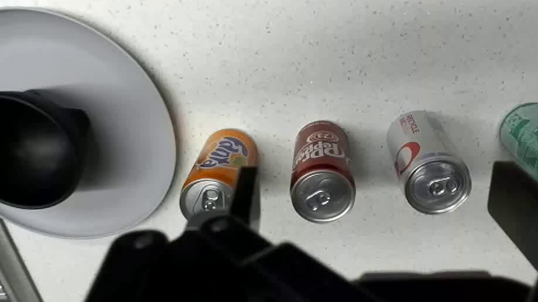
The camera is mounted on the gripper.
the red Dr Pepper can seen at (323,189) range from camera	36.0 centimetres
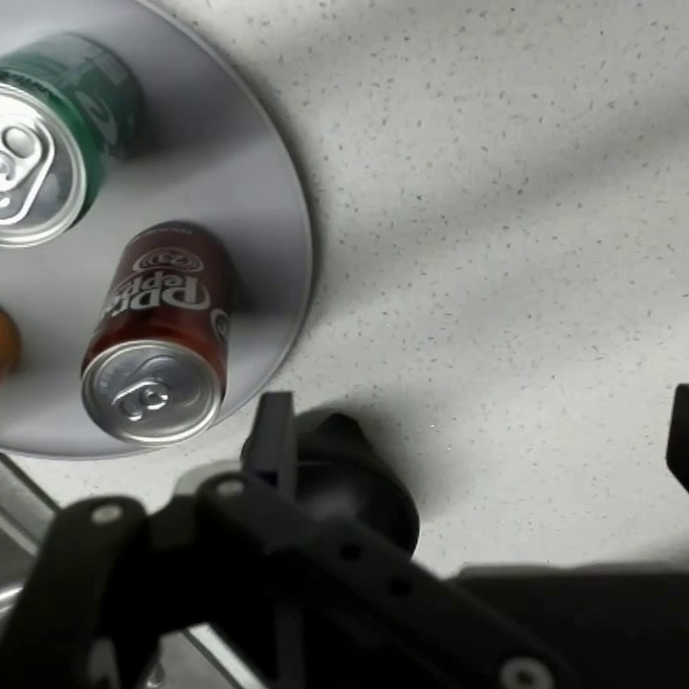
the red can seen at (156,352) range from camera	26.6 centimetres
